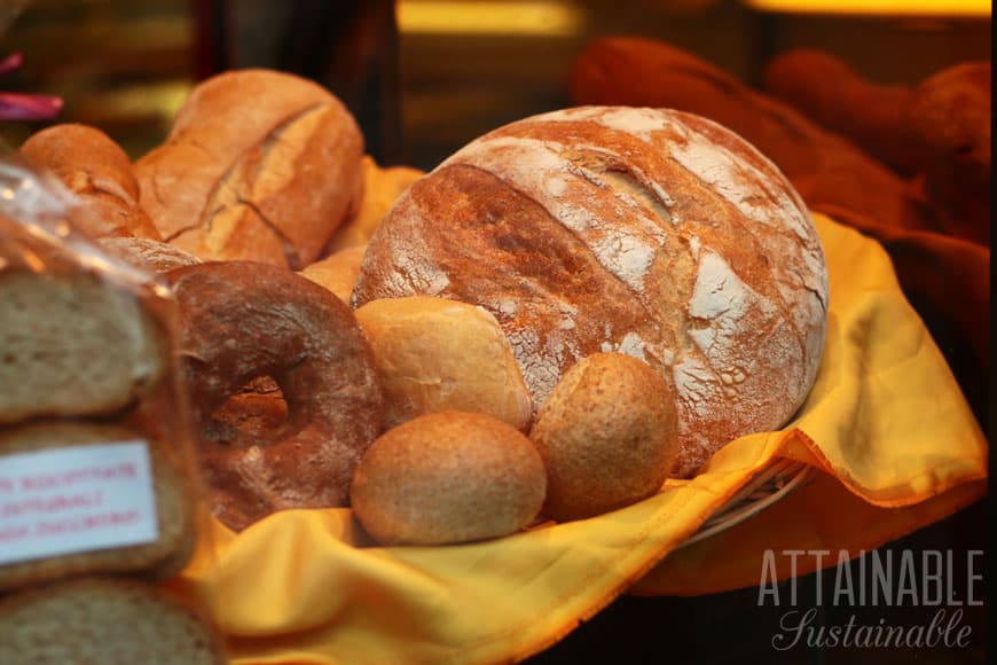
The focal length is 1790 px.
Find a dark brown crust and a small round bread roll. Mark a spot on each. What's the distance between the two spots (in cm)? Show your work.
Dark brown crust: pixel (306, 378), depth ≈ 82.8 cm
Small round bread roll: pixel (447, 482), depth ≈ 77.2 cm
Difference in the image plane ≈ 8.0 cm
Depth difference = 82.8 − 77.2 = 5.6 cm
Straight-line distance = √(difference in the image plane² + depth difference²) = √(8.0² + 5.6²) = 9.8 cm
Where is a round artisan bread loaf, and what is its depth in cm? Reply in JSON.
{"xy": [625, 258], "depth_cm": 94.4}
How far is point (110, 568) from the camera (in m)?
0.681
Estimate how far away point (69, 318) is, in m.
0.678
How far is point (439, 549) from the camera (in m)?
0.782
